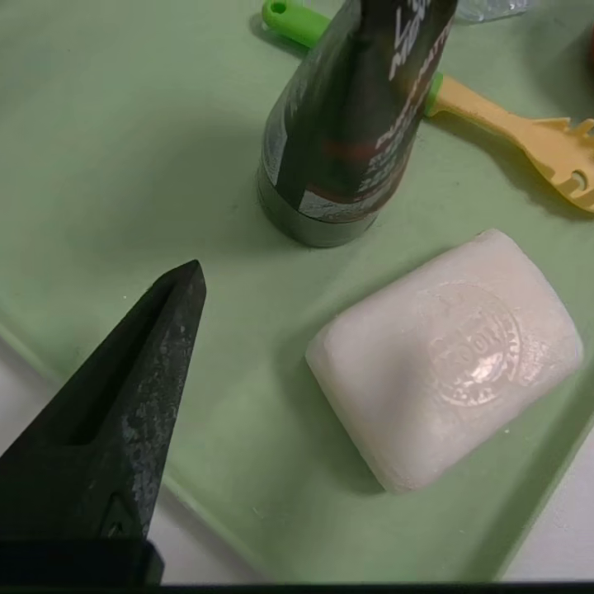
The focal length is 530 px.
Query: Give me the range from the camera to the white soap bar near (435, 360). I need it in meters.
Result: 0.168 meters
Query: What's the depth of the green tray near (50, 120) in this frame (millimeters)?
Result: 185 millimeters
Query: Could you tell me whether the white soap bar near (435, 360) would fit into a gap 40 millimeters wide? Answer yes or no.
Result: no
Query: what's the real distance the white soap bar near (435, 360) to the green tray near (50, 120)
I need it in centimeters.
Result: 15.6 centimeters
